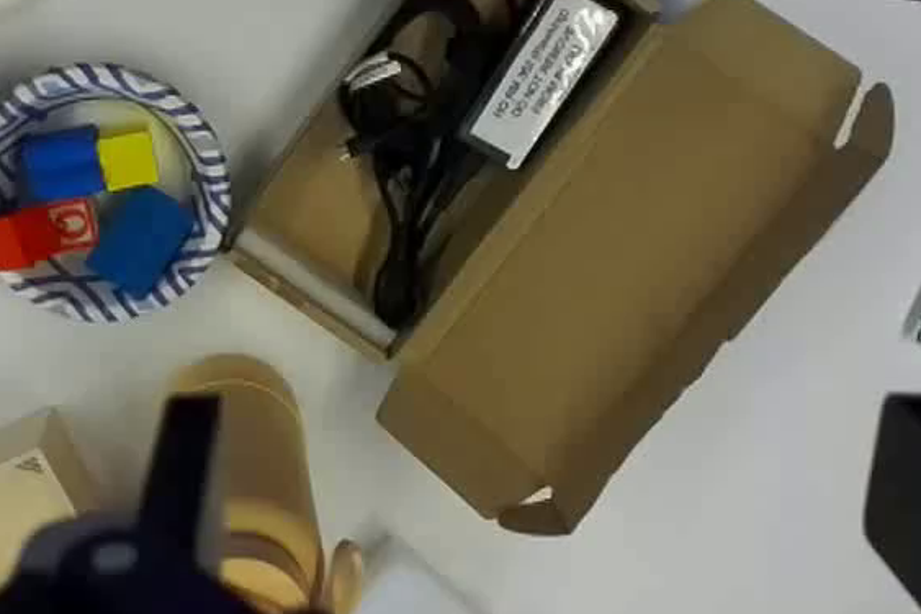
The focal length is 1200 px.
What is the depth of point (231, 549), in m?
0.582
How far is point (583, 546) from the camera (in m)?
0.834
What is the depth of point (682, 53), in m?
0.697
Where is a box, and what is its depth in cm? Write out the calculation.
Location: (617, 248)
Endpoints: (394, 380), (699, 3)
Apparent size = sqrt((699 - 394)^2 + (380 - 3)^2) = 485 px
True size ≈ 28.2 cm
Distance from the camera = focal length * true size / apparent size = 1200 * 28.2 / 485 = 69.8 cm
